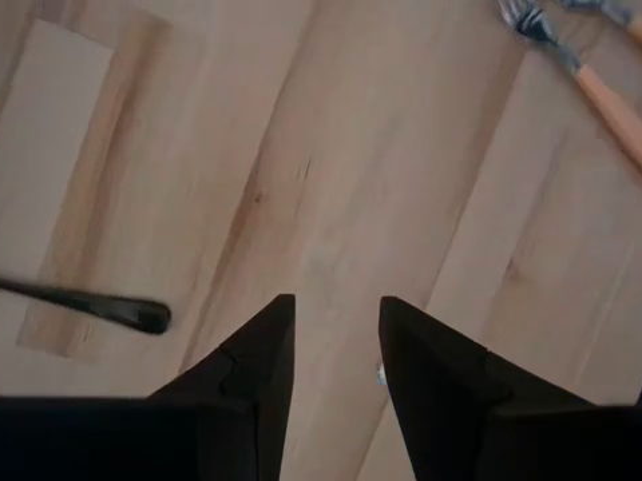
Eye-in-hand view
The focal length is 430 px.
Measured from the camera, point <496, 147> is 29 cm away.
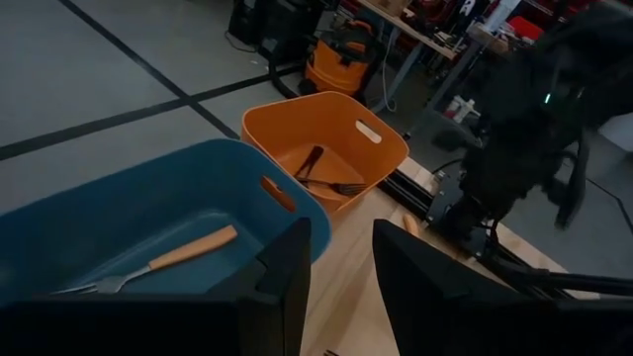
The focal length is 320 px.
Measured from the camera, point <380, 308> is 45 cm away.
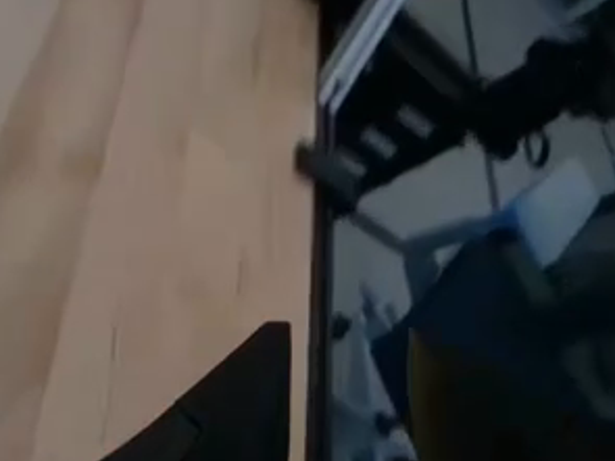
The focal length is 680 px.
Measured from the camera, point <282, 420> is 9 cm away.
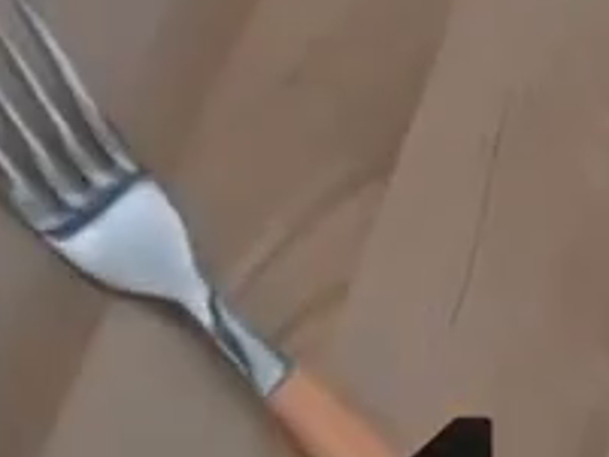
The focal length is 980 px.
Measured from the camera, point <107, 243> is 19 cm away.
